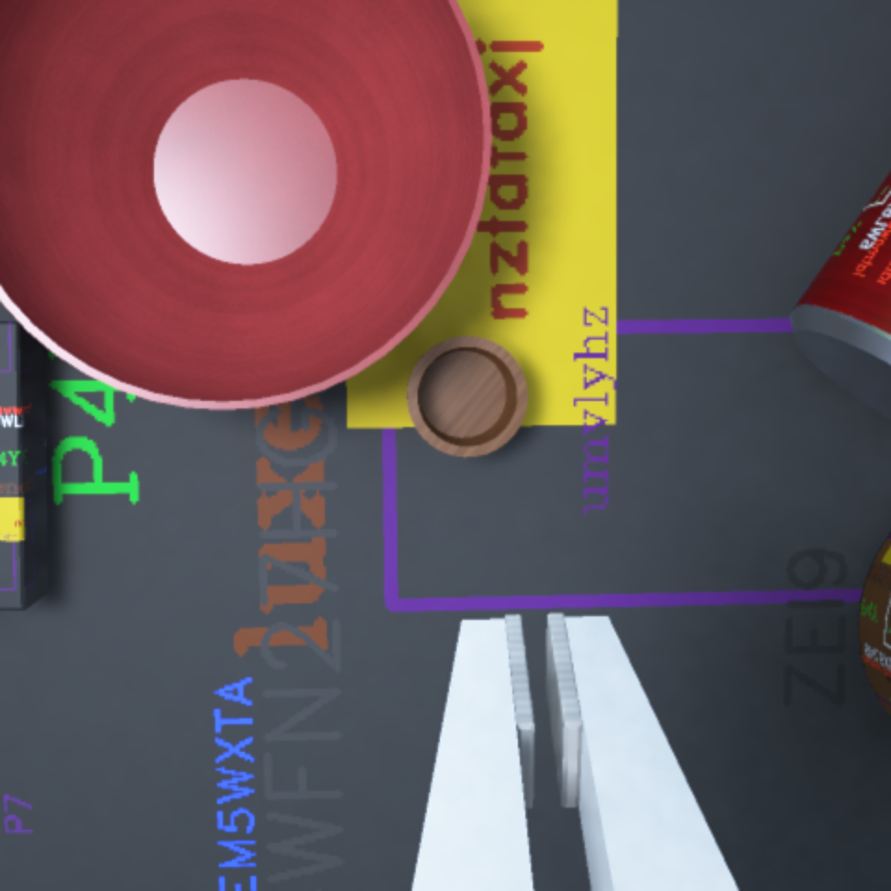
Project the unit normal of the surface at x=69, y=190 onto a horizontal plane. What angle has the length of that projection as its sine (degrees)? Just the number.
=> 51
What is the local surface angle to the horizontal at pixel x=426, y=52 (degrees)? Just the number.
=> 63
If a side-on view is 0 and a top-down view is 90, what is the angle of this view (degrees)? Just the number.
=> 84
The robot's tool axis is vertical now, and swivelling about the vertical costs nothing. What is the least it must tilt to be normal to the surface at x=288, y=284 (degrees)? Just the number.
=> 43
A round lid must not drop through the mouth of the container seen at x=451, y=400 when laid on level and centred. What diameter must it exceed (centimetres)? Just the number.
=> 2.6
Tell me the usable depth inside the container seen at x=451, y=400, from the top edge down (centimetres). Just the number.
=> 1.5
